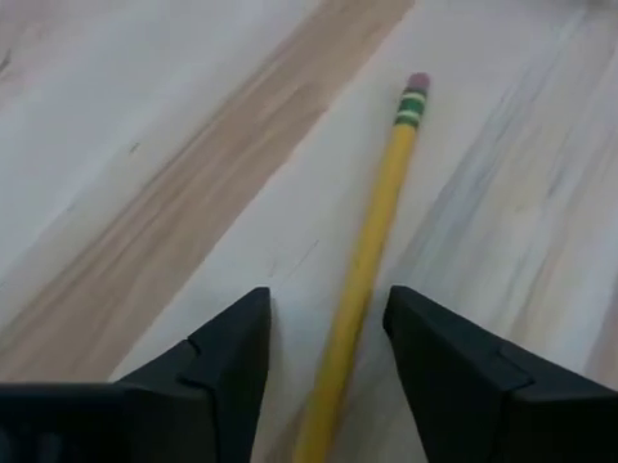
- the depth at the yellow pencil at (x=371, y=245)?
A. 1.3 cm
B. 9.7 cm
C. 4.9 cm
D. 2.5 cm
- B
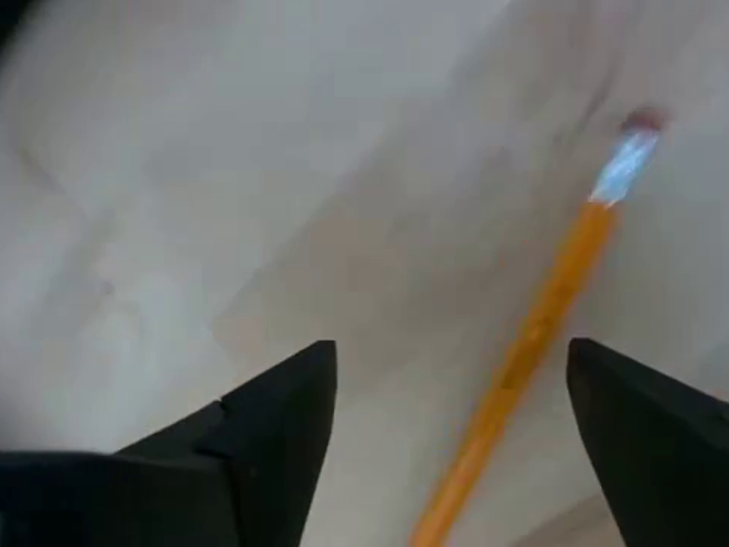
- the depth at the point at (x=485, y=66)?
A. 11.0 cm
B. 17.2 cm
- A
